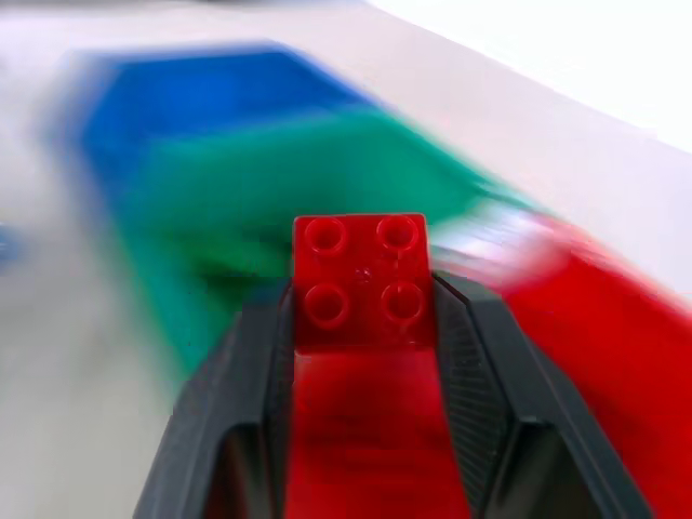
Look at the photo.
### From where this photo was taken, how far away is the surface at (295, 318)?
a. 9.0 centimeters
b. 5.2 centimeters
a. 9.0 centimeters

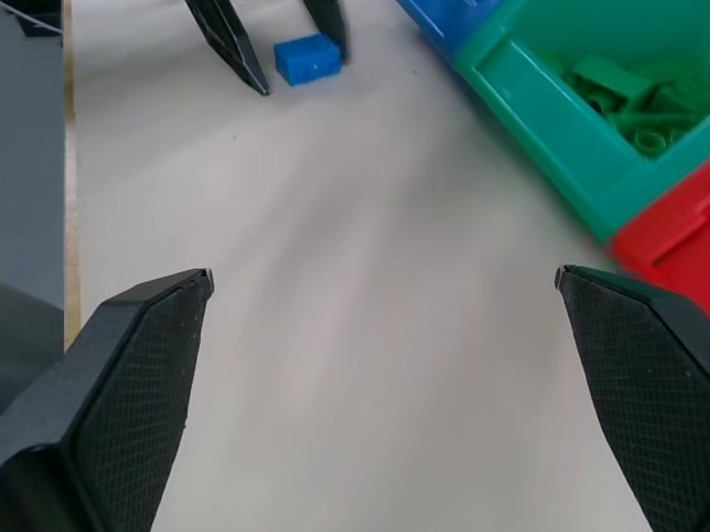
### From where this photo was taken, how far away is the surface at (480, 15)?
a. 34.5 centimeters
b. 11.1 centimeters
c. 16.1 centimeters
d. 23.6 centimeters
d. 23.6 centimeters

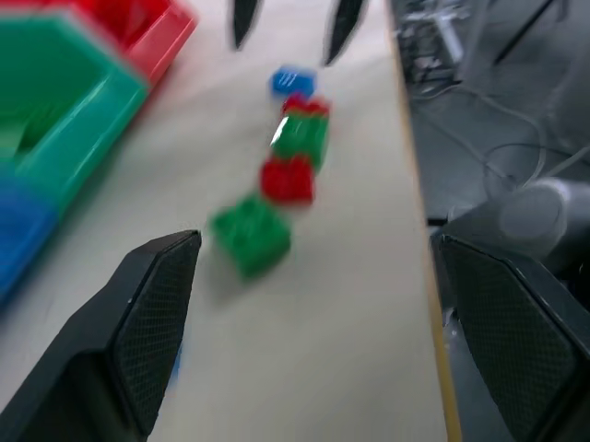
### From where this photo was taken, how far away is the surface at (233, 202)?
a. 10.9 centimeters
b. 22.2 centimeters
b. 22.2 centimeters

